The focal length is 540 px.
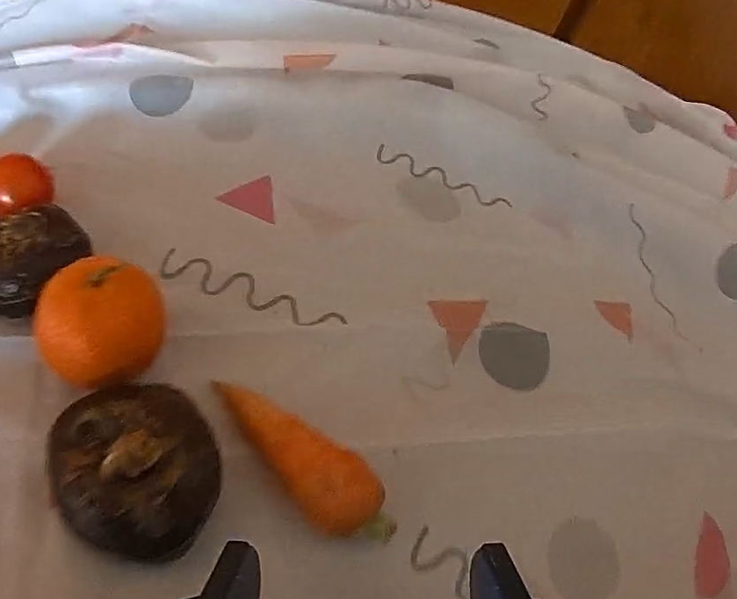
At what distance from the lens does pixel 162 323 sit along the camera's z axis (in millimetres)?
145

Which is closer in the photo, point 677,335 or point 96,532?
point 96,532

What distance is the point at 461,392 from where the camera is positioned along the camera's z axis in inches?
7.05

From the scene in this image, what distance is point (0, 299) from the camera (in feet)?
0.462

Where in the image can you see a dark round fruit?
(28, 257)

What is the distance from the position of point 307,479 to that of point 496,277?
0.403ft

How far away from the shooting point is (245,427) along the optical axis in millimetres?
147

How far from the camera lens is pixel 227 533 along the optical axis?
13.0 centimetres

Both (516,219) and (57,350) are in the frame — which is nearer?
(57,350)

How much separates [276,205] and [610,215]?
6.39 inches

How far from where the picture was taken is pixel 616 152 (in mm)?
298

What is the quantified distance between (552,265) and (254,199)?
0.431 feet

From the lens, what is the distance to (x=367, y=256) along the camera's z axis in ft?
0.681

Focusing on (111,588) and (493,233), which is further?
(493,233)

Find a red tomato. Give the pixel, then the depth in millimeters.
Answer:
[16,183], 164 millimeters

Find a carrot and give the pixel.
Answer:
[309,461]

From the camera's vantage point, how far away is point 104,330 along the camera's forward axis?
0.426ft

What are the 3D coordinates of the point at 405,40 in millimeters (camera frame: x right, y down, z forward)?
(24, -171, 325)

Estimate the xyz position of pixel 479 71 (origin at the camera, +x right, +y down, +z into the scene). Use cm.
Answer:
(5.9, -12.7, 27.3)

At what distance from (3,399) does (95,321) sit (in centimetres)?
4.5
